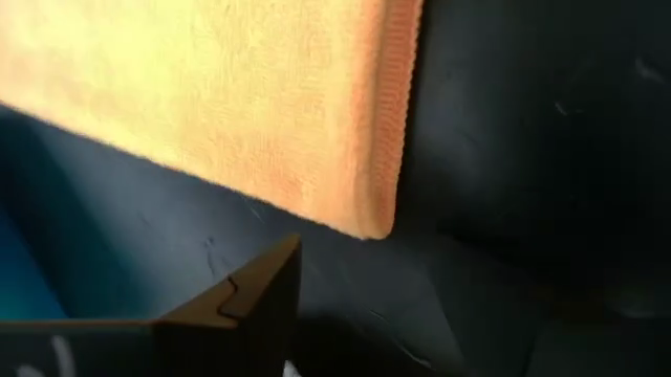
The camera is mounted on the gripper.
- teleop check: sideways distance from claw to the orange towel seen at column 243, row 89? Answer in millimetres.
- 40 millimetres left
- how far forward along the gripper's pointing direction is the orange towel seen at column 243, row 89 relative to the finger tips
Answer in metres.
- approximately 0.015 metres
